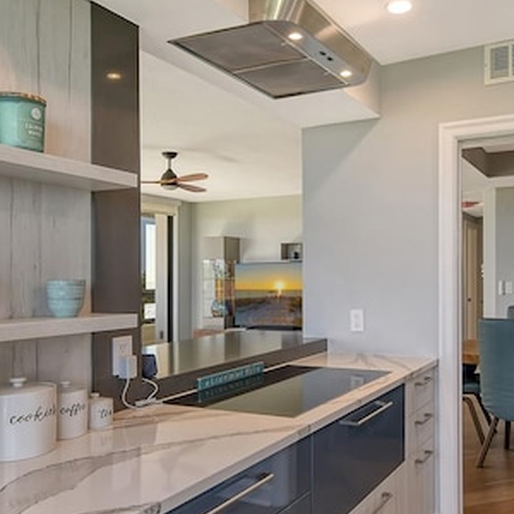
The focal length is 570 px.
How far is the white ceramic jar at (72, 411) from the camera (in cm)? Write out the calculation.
Edge pixels: (71, 383), (70, 439)
Physical span ~ 14.2 cm
Apparent span = sqrt((71 - 70)**2 + (439 - 383)**2) = 56 px
Depth = focal length * physical span / apparent span = 570 * 14.2 / 56 = 144.5 cm
